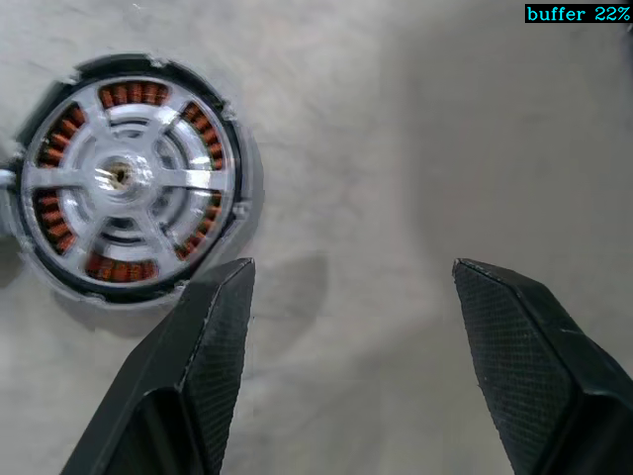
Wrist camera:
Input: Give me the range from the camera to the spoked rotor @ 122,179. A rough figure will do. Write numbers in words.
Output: Thirteen centimetres.
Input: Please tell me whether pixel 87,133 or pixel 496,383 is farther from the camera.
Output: Pixel 87,133.
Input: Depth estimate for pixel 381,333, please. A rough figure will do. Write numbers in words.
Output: Thirteen centimetres.
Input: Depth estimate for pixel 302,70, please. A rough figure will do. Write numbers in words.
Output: Fourteen centimetres.
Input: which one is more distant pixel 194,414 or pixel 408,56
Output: Pixel 408,56.
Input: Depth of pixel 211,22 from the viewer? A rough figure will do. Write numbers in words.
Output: Fifteen centimetres.
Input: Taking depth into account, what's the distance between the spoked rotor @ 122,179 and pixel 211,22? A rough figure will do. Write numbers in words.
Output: Seven centimetres.
